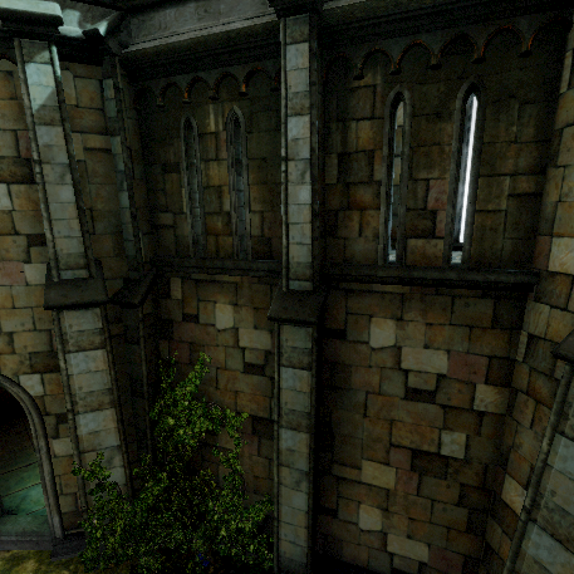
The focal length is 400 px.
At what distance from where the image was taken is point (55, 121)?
7.02m

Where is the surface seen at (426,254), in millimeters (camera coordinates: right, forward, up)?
(2149, 6249, 476)

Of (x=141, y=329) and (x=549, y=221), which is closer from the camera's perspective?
(x=549, y=221)

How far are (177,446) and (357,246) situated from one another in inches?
231

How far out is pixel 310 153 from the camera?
623 cm

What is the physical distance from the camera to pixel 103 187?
25.4 ft

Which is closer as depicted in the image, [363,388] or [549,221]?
[549,221]

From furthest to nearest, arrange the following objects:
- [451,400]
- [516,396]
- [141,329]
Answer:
1. [141,329]
2. [451,400]
3. [516,396]

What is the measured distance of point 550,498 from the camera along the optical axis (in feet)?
14.4

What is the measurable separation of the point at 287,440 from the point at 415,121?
18.0 feet

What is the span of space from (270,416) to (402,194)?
4645mm

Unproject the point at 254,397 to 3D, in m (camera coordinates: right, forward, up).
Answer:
(-0.64, 7.73, -2.20)

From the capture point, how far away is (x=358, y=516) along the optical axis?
7073mm

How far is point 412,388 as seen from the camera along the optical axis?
649 centimetres

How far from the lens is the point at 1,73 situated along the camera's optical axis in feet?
22.8

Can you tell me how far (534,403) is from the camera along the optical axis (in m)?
5.42

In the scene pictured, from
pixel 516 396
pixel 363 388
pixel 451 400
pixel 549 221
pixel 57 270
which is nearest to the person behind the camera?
pixel 549 221

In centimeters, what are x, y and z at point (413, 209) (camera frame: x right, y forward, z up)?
(192, 621, 115)

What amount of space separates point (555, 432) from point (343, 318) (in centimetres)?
340

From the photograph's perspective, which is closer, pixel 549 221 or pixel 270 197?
pixel 549 221

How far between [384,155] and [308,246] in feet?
5.79

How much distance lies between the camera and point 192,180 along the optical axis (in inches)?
306

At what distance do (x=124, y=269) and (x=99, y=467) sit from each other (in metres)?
3.91
